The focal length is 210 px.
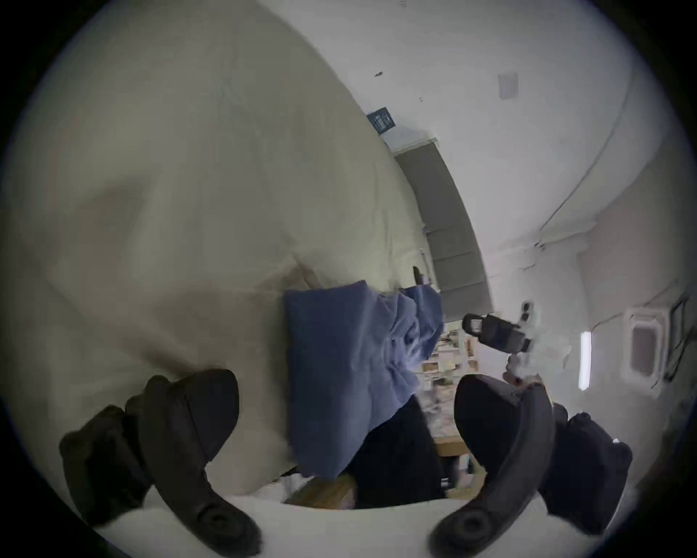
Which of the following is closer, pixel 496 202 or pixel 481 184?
pixel 481 184

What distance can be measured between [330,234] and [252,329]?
5.01 inches

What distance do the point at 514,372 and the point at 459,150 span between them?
1656 mm

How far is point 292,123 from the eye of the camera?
179 millimetres

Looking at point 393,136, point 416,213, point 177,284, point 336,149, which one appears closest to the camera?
point 177,284

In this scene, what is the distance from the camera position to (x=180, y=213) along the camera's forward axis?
0.072 metres

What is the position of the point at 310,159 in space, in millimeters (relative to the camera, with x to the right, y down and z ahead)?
(-42, -132, 199)

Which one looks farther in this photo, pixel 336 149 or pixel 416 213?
pixel 416 213

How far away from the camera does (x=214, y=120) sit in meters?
0.090

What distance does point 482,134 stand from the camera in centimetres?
107.3

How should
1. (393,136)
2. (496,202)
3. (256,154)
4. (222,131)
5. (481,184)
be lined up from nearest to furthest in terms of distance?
(222,131) < (256,154) < (393,136) < (481,184) < (496,202)

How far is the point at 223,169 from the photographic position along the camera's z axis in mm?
98

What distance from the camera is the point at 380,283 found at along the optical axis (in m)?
0.311

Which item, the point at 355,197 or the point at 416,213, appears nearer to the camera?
the point at 355,197

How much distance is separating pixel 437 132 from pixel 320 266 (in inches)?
59.57

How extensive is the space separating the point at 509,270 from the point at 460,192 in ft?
11.276

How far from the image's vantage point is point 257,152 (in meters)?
0.126

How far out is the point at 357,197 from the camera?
30.6 cm

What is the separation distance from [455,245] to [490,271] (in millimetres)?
4170

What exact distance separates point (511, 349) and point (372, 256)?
283 mm

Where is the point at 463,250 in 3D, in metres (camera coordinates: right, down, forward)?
(0.610, -0.155, 0.977)

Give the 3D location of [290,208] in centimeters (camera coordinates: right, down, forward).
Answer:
(-4.6, -5.6, 15.2)

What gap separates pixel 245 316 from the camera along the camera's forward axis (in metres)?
0.101
